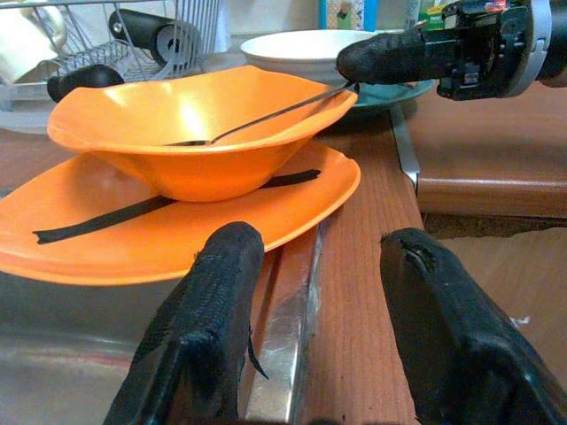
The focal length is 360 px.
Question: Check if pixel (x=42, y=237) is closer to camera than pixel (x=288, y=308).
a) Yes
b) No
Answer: b

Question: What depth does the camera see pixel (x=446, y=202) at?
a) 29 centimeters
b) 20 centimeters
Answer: a

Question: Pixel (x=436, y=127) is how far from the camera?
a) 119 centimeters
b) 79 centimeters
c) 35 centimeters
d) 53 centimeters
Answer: c

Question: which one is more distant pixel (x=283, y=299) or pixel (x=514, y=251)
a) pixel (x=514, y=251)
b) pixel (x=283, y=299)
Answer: a

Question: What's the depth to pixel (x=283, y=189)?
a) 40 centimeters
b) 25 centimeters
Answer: b

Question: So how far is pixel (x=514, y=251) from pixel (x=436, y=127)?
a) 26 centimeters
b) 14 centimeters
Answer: b

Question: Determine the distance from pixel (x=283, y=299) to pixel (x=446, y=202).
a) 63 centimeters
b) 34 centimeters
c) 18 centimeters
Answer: c

